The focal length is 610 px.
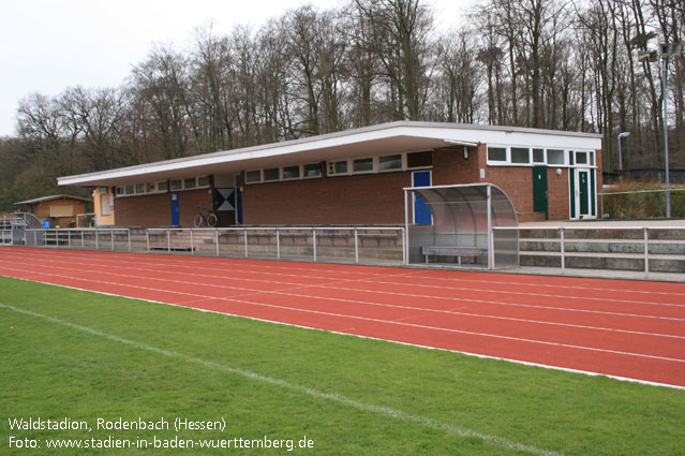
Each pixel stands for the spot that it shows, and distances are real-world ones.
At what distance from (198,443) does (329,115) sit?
3684cm

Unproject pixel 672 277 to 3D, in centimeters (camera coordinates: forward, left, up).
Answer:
(1277, -693, -103)

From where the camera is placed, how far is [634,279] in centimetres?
1290

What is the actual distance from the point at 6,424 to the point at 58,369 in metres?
1.74

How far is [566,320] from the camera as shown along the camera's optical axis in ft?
30.1

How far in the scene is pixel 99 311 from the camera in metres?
10.7

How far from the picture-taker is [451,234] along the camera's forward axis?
18375mm

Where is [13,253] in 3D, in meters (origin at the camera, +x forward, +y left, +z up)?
(31.94, 17.26, -1.35)

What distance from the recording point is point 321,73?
124ft

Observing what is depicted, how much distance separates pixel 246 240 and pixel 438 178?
7570 millimetres

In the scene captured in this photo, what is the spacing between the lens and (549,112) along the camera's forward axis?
1590 inches

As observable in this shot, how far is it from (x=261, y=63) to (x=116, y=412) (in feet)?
136

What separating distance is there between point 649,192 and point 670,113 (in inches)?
840

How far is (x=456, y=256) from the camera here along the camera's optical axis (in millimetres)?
17609

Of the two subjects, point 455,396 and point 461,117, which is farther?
point 461,117

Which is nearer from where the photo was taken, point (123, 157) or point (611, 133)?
point (611, 133)

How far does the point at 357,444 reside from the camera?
4.31 metres

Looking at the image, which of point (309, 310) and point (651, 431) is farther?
point (309, 310)

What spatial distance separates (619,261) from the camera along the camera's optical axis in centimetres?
1433

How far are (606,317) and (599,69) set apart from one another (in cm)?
3357

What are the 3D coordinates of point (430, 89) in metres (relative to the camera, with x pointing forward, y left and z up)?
(39.16, -5.65, 8.89)

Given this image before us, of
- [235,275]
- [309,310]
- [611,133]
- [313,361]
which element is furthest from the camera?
[611,133]

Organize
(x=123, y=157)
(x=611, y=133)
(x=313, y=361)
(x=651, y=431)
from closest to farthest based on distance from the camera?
(x=651, y=431) → (x=313, y=361) → (x=611, y=133) → (x=123, y=157)
